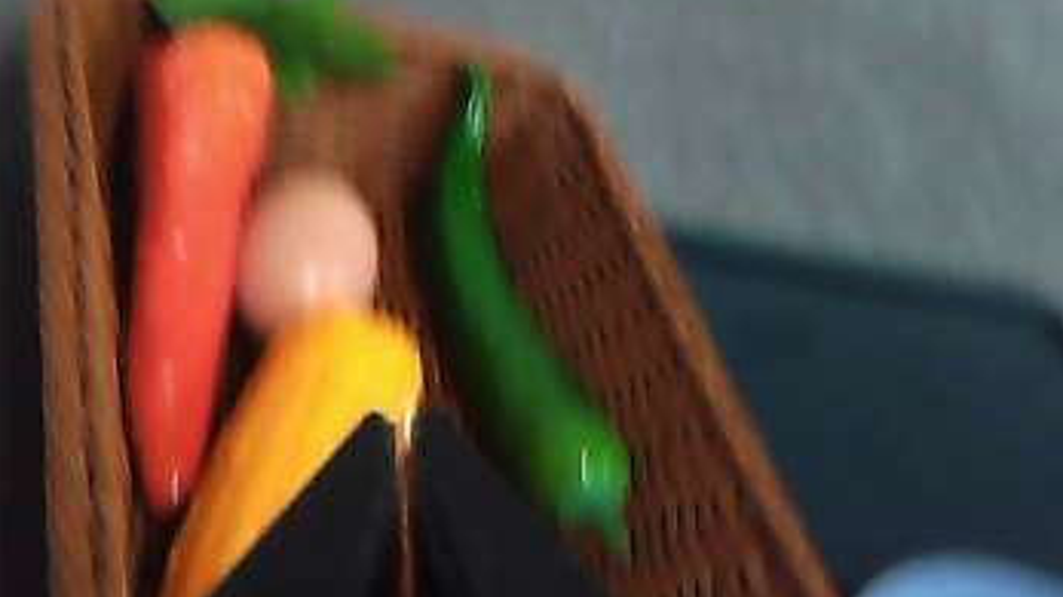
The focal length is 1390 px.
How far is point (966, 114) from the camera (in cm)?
77.9
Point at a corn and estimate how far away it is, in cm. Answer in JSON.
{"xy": [286, 433], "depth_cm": 33.2}
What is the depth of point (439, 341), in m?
0.44
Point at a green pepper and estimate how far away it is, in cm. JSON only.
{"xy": [516, 356], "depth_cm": 41.6}
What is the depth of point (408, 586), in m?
0.11
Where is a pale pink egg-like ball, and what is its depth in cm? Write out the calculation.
Pixel: (307, 249)
Edge pixels: (241, 262), (374, 240)
Apparent span = sqrt((374 - 241)**2 + (262 - 240)**2) = 135 px
Real span ~ 4.0 cm
Distance = focal length * real span / apparent span = 1390 * 4.0 / 135 = 41.2 cm
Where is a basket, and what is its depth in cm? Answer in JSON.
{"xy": [84, 390], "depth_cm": 30.7}
